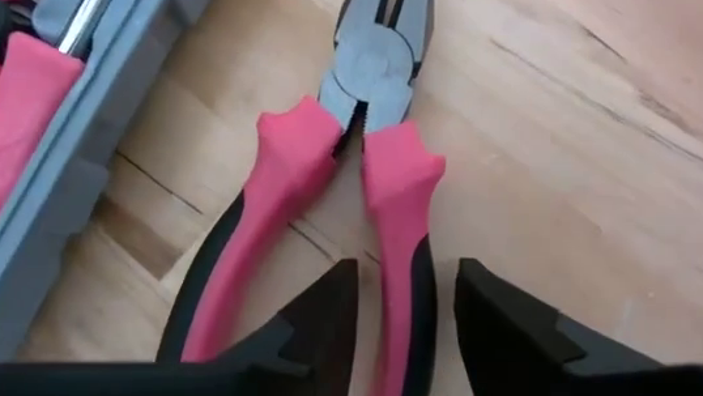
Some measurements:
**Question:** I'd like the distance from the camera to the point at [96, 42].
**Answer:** 101 millimetres

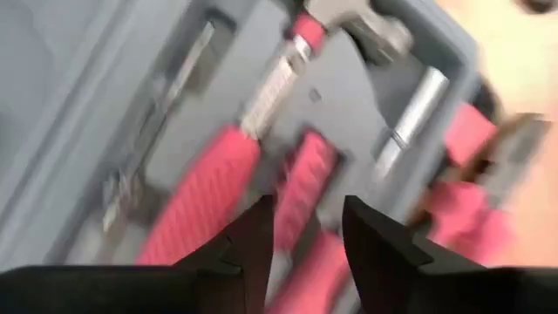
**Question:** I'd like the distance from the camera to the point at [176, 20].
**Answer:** 102 millimetres

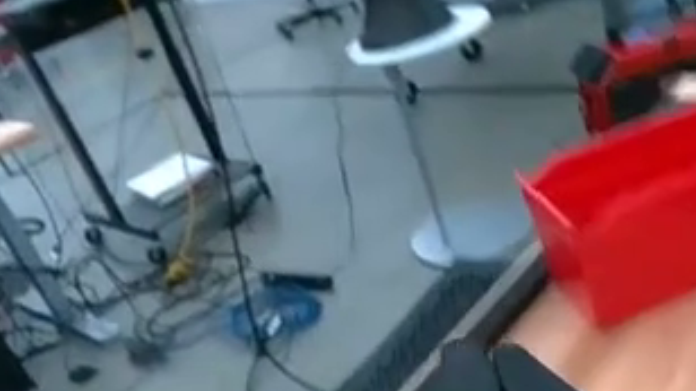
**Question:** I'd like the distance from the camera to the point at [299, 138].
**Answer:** 3751 millimetres

